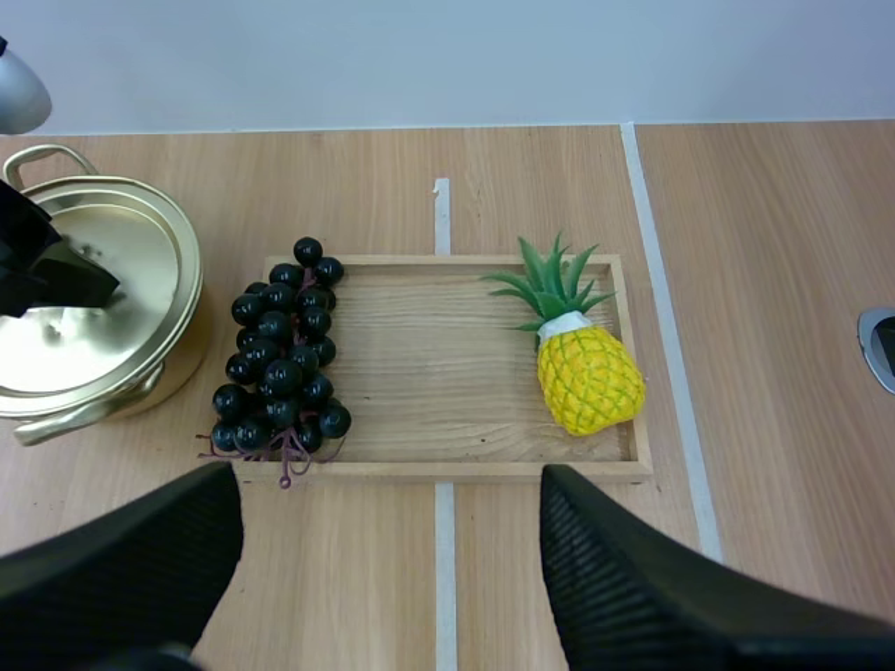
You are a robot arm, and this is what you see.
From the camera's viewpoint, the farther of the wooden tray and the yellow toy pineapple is the wooden tray.
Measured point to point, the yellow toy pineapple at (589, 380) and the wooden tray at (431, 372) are 11.3 cm apart.
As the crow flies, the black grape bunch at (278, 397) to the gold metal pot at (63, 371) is 12.7 cm.
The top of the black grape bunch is 7.3 cm above the table.
